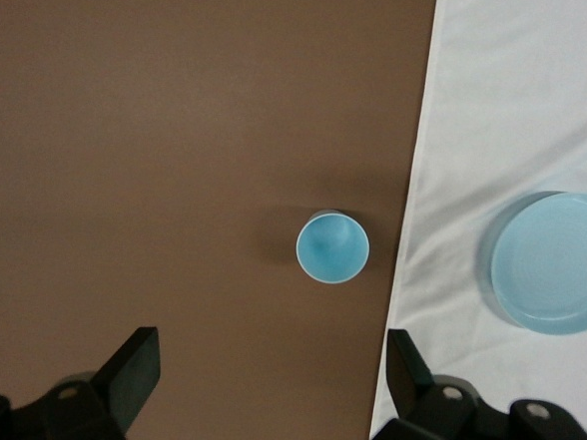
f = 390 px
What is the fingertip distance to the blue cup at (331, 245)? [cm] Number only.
32.4

